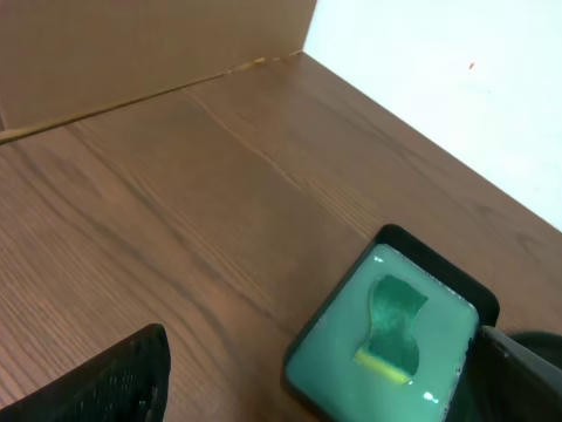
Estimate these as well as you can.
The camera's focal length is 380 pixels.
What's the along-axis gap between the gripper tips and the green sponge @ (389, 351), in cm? 23.8 cm
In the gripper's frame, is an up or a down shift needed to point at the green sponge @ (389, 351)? down
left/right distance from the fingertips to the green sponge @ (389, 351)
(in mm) right: 76 mm
